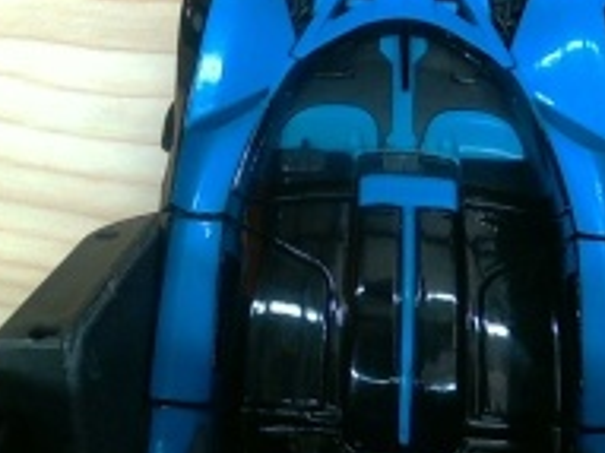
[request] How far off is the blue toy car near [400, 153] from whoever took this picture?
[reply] The blue toy car near [400, 153] is at a depth of 8.6 centimeters.
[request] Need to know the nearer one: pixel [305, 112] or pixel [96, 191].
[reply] Of pixel [96, 191] and pixel [305, 112], the one nearer the lens is pixel [305, 112].
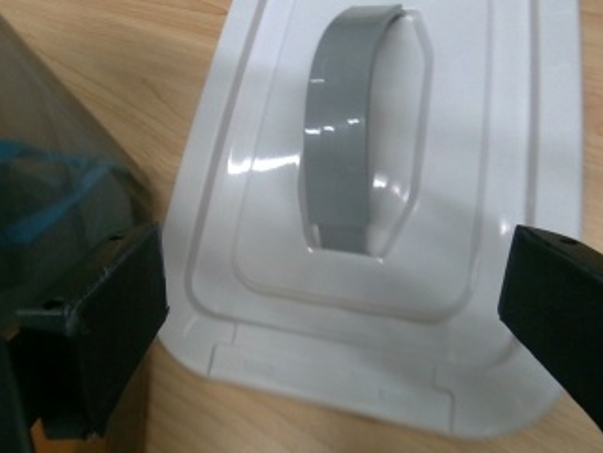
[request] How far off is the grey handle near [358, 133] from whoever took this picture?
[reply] The grey handle near [358, 133] is at a depth of 14.7 centimeters.
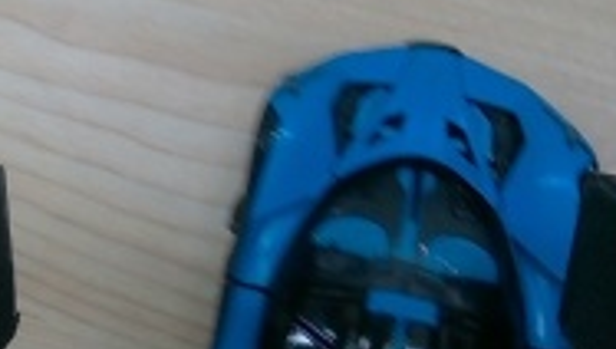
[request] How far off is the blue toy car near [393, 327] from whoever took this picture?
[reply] The blue toy car near [393, 327] is at a depth of 12.6 centimeters.
